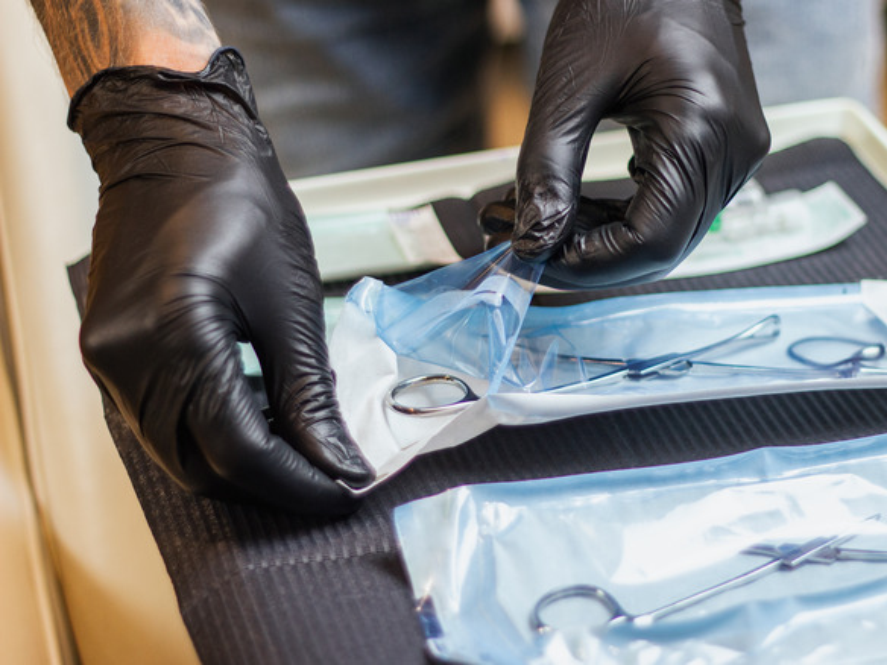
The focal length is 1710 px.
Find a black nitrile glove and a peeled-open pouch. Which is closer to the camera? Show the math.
Black nitrile glove: at (210, 290), depth ≈ 61.7 cm
Peeled-open pouch: at (603, 351), depth ≈ 69.6 cm
Comparison: 61.7 < 69.6
Closer: black nitrile glove
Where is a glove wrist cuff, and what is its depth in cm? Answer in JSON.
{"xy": [158, 85], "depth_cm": 66.1}
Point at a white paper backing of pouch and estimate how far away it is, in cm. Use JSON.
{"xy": [517, 409], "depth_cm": 63.5}
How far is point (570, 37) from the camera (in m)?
0.711
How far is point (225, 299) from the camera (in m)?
0.623
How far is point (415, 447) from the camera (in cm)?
63.5
